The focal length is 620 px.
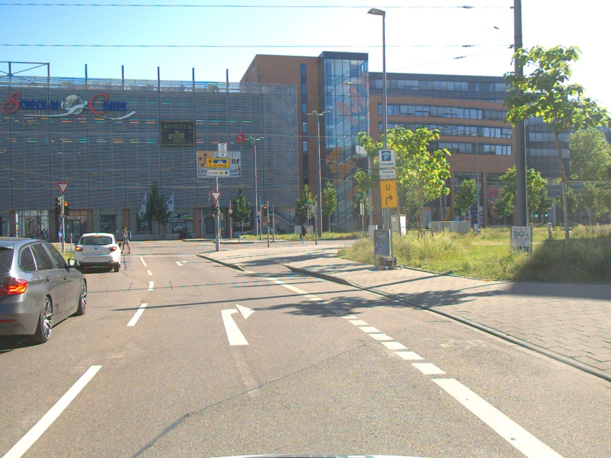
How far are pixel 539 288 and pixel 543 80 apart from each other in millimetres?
5982

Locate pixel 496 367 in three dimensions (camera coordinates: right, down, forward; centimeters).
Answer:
(207, 143, 674)

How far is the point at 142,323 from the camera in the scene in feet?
33.1

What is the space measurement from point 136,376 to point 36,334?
2.06m

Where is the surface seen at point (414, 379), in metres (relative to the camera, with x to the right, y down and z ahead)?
(1.10, 1.44, 6.23)

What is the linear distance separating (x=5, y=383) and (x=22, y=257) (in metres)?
2.24

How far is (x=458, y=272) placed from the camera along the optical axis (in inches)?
700

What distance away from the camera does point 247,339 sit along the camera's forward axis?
27.9 ft

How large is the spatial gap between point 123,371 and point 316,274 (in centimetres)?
1466

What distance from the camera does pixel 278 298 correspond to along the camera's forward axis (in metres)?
13.8

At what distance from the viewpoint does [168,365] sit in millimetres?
6938

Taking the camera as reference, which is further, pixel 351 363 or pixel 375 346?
pixel 375 346

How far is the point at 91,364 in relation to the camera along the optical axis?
276 inches

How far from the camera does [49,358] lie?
7.31m

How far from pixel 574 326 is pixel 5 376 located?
294 inches

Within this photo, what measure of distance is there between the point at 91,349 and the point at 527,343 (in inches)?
225

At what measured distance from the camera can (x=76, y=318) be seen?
10.7 m

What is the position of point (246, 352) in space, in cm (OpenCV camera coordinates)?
(-73, 146, 766)

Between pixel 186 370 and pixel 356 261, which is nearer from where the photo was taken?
pixel 186 370

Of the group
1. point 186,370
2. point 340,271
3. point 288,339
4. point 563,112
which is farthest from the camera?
point 340,271

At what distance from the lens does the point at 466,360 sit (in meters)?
7.11

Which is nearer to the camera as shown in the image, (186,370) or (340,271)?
(186,370)

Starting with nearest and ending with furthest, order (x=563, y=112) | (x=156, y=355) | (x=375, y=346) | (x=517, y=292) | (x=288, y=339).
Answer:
(x=156, y=355) → (x=375, y=346) → (x=288, y=339) → (x=517, y=292) → (x=563, y=112)
